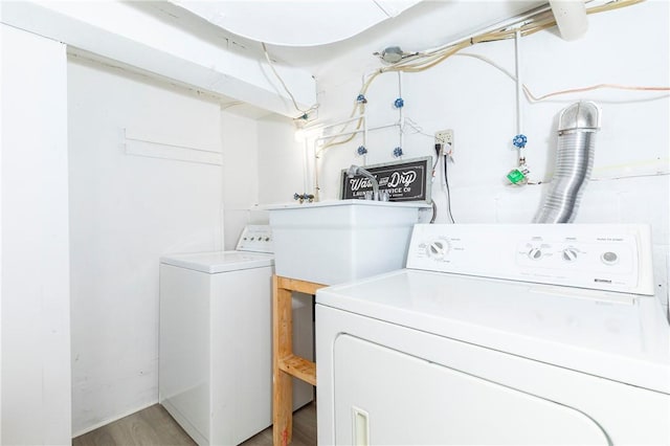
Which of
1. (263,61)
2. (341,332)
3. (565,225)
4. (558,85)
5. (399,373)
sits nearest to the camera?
(399,373)

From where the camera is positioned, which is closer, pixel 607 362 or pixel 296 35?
pixel 607 362

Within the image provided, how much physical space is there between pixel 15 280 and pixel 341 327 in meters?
1.36

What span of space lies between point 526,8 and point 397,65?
64cm

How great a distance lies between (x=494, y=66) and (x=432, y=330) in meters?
1.34

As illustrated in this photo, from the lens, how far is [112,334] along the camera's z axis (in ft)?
5.94

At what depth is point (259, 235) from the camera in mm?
2172

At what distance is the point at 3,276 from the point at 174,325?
78 cm

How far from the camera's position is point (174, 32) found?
4.76 ft

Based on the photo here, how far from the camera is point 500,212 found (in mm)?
1405

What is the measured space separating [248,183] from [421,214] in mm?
1644

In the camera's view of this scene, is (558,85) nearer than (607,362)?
No

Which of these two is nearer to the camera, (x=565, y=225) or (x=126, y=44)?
(x=565, y=225)

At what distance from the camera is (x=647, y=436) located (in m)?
0.46

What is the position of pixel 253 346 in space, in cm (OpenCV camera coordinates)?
(-44, 66, 164)

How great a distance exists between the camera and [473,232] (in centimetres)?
122

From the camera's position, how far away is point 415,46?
167 cm

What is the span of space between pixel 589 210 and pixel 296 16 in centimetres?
140

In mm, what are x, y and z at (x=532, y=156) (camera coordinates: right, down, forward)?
(855, -288, 1323)

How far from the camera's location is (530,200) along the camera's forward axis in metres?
1.33

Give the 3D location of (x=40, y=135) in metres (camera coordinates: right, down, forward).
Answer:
(-1.25, -0.37, 1.30)

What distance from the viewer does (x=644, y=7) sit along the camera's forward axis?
1.11m

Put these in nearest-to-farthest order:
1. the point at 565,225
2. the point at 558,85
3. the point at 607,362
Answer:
1. the point at 607,362
2. the point at 565,225
3. the point at 558,85
